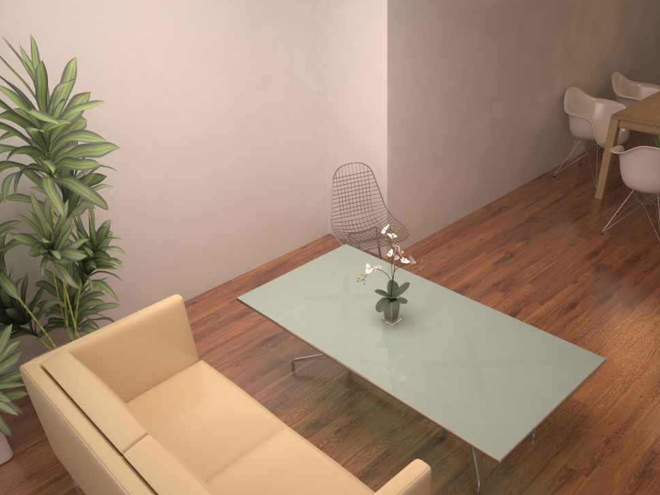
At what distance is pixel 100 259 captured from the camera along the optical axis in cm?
341

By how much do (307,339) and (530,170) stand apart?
4066mm

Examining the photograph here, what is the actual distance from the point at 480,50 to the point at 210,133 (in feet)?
7.67

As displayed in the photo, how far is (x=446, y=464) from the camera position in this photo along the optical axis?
313 cm

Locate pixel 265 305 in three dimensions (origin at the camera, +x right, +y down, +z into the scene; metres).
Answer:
(-0.38, 0.34, 3.57)

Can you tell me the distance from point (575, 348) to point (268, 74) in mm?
2923

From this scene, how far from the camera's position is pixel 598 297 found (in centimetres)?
447

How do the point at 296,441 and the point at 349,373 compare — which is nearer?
the point at 296,441

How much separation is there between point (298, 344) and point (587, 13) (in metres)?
4.48

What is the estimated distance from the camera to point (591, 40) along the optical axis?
638 centimetres

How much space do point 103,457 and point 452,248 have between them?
144 inches

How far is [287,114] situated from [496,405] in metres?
2.97

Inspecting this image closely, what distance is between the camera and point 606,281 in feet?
15.3

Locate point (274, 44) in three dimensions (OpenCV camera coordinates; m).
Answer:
(-0.40, -1.47, 4.57)

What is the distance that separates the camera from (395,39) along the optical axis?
14.4ft

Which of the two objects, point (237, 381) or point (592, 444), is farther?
point (237, 381)

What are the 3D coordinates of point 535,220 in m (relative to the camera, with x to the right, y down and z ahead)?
(1.90, -0.24, 5.64)

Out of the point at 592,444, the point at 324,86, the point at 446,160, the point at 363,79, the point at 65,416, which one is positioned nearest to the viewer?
the point at 65,416

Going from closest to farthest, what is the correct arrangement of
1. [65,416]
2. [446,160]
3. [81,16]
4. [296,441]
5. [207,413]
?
[65,416], [296,441], [207,413], [81,16], [446,160]

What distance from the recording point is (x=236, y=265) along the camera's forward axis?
16.3 ft

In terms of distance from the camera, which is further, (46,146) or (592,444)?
(592,444)

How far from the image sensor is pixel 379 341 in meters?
3.20

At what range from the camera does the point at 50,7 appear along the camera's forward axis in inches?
137
